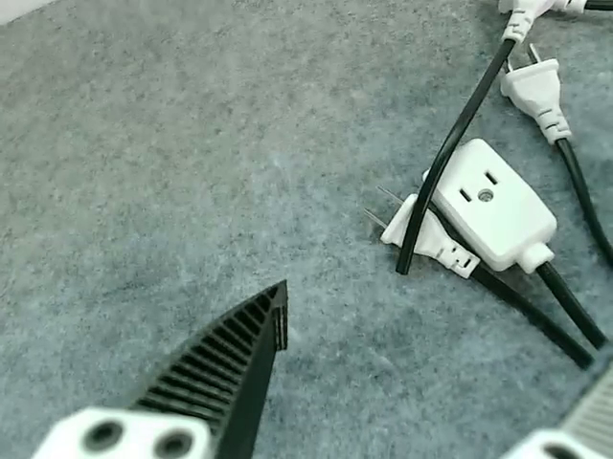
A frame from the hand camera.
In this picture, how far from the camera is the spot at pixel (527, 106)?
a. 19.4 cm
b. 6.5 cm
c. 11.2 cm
a. 19.4 cm
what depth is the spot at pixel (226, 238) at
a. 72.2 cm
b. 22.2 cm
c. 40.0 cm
b. 22.2 cm
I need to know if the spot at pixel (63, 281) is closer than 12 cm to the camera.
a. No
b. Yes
a. No
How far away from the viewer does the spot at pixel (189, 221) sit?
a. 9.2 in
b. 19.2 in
a. 9.2 in
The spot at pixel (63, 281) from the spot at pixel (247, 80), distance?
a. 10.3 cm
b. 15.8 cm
b. 15.8 cm
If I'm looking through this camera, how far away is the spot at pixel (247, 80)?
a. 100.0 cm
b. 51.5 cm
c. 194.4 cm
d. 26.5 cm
d. 26.5 cm
